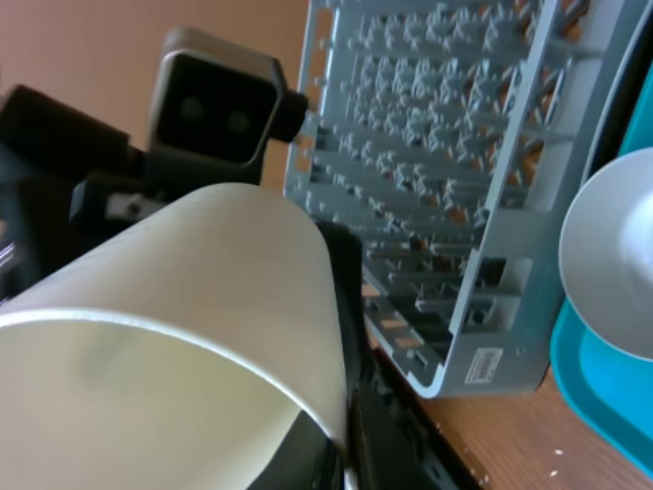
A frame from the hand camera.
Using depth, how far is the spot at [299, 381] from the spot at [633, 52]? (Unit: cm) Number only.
31.3
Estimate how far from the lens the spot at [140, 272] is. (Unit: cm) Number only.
8.1
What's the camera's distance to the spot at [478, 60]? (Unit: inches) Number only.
16.7
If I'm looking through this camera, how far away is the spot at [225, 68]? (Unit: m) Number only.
0.159
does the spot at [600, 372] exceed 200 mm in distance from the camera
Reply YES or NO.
YES
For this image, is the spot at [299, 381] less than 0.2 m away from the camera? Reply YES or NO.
YES
